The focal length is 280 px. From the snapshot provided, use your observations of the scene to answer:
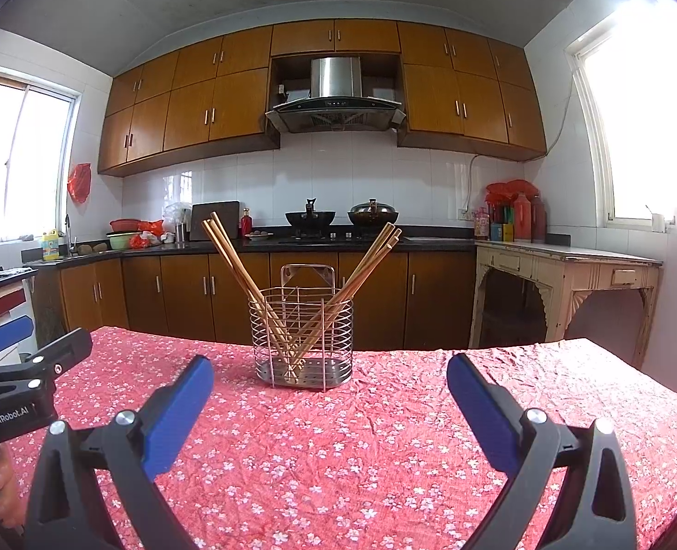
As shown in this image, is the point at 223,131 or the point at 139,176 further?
the point at 139,176

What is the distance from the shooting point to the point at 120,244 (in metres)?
1.753

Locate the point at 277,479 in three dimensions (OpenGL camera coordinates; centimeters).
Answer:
(-5.5, -19.1, -20.8)

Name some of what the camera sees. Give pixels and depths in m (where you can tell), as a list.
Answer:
- red floral tablecloth (378, 439): 0.270 m
- wire utensil holder (304, 343)

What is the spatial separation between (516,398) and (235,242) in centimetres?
176.6

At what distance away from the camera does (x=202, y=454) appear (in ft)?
0.740

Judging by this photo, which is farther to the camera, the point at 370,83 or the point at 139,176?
the point at 139,176

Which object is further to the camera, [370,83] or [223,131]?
[370,83]

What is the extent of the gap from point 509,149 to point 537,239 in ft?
2.214

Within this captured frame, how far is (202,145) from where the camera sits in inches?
64.57

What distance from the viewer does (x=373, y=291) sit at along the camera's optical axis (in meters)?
1.511

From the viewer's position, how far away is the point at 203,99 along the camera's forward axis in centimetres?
153.9

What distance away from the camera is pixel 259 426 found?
28.7 centimetres

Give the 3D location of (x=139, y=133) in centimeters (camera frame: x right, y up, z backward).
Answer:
(-153.0, 111.1, -158.2)

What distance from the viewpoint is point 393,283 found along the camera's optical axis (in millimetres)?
1500

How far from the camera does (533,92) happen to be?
1435 mm

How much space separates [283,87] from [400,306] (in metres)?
1.780

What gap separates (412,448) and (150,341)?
53.5cm
